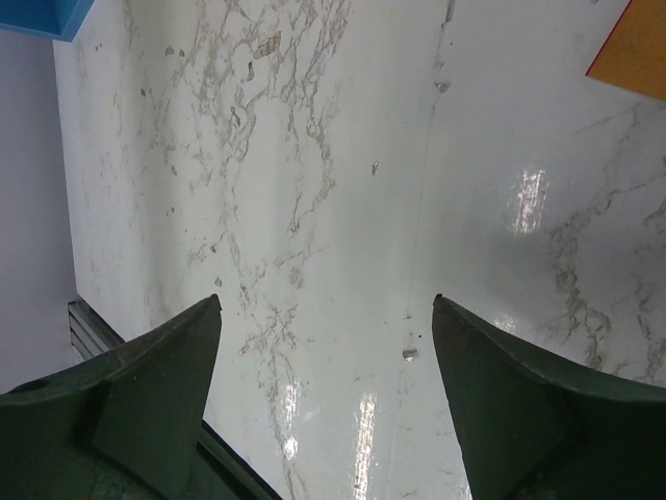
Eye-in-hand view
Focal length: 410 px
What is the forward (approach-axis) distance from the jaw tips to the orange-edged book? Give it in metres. Approximately 0.037 metres.
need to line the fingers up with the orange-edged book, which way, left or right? Right.
